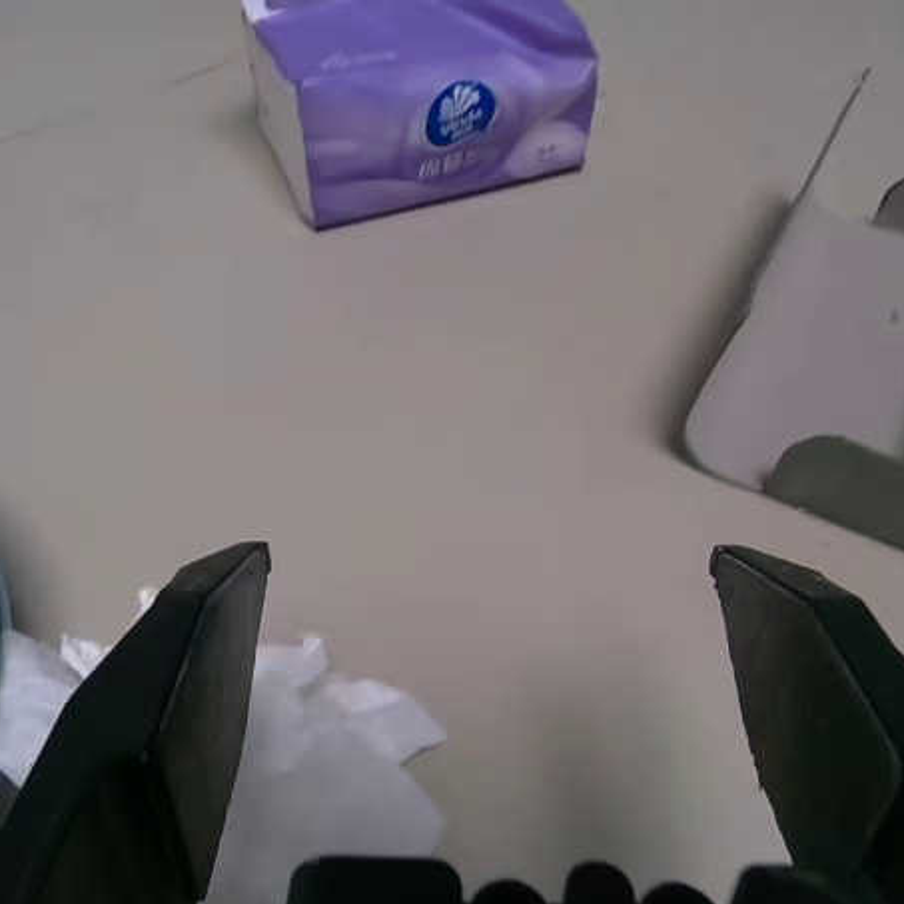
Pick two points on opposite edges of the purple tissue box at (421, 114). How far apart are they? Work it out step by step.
Physical size ≈ 13.3 cm
Endpoints: (258, 114), (591, 114)
Apparent size = 591 - 258 = 333 px
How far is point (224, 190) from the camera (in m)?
0.322
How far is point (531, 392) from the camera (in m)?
0.247
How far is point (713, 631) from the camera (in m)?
0.194
